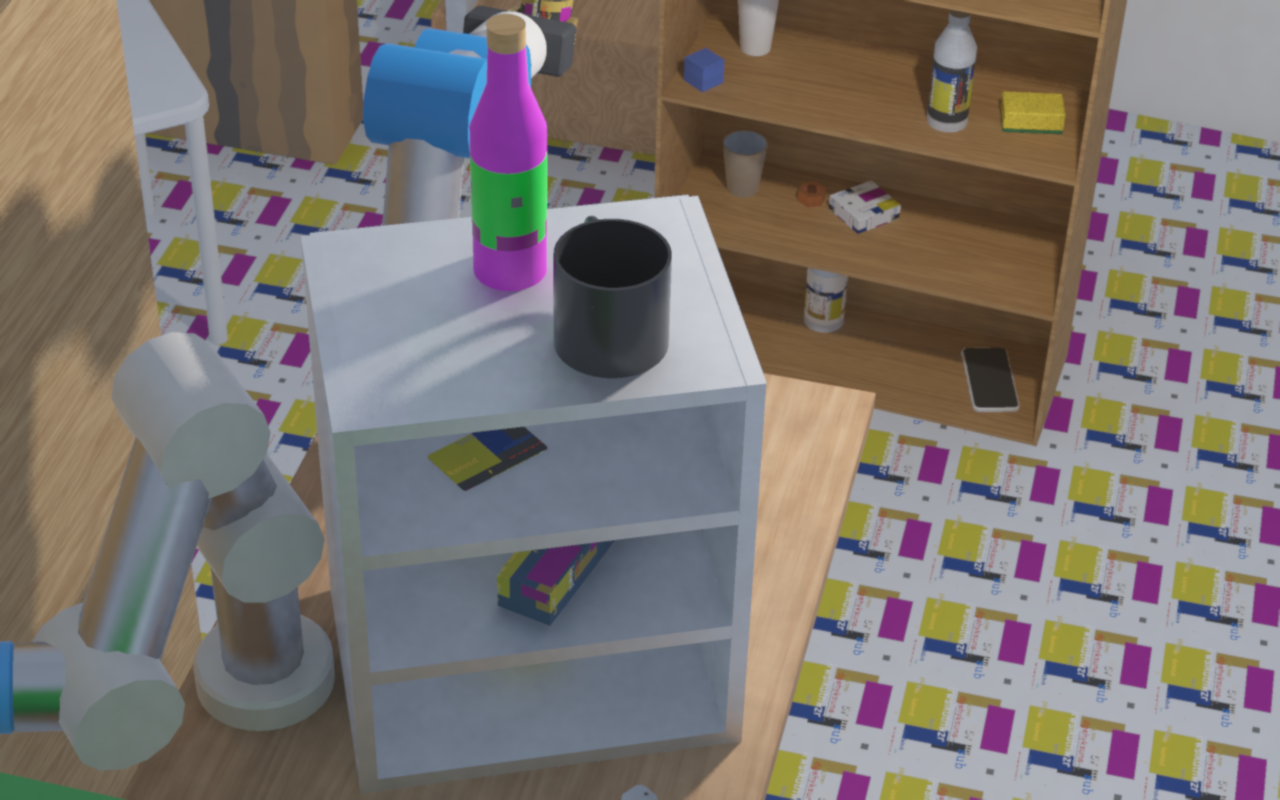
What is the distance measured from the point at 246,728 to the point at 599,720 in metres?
0.31

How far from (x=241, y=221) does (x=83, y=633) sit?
2363mm

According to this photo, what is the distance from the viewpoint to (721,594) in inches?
83.84

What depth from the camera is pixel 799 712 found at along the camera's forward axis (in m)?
3.45

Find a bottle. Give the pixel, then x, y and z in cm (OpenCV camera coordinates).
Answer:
(508, 166), at (-10.1, -18.0, 193.5)

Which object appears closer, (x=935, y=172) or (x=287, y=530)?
(x=287, y=530)

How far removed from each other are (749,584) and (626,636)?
0.368ft

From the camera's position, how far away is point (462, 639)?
2.08m

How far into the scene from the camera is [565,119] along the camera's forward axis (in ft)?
14.60

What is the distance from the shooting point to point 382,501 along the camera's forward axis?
79.37 inches

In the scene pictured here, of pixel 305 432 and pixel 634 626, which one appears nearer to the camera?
pixel 634 626

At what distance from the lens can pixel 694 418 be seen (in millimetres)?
2101

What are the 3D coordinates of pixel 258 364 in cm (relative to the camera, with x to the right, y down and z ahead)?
(-60.7, -5.6, 399.4)

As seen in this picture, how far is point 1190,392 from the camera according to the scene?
13.084ft

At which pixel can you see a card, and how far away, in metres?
(486, 455), 2.059 metres

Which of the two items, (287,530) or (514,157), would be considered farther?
(287,530)

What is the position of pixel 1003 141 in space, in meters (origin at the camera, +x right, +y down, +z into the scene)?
(0.526, -0.374, 3.633)

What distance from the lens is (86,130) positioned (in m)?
2.48

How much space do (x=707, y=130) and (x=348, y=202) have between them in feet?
2.29
